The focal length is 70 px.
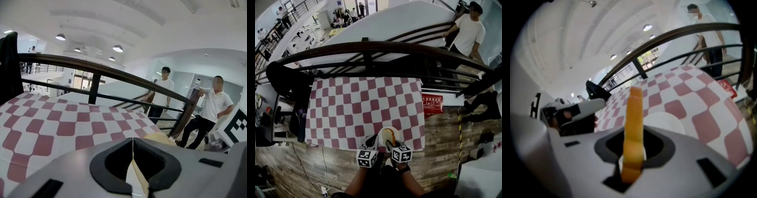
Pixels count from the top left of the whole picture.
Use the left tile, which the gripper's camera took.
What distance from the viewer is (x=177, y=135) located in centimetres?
123.3

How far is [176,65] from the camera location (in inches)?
127.79

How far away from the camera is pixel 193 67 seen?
2.30 m

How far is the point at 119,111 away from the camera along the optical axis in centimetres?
53.3

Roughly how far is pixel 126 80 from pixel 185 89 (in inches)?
141.22

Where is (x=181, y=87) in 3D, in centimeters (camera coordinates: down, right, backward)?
(-60.8, 282.7, -299.4)

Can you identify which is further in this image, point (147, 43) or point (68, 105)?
point (147, 43)

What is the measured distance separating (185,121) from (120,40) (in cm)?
525.2

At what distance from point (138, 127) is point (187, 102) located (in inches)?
43.88

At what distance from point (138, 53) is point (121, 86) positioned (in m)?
2.82

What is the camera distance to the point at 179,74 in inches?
123.17

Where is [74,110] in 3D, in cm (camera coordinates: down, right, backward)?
(6.1, -27.8, -37.9)

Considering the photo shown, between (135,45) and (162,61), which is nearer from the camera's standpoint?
(162,61)

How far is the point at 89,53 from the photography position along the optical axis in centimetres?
520.4

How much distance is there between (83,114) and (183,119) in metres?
1.58

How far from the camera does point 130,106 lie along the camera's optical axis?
225.7 centimetres

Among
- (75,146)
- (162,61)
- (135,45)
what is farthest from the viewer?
(135,45)

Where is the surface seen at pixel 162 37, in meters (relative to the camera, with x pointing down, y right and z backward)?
(-2.233, 1.301, -1.997)

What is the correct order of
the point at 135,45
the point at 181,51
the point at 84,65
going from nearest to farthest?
the point at 84,65 → the point at 181,51 → the point at 135,45

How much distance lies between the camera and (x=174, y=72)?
3429mm

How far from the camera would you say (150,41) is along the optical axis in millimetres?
2733

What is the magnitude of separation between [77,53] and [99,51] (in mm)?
2029
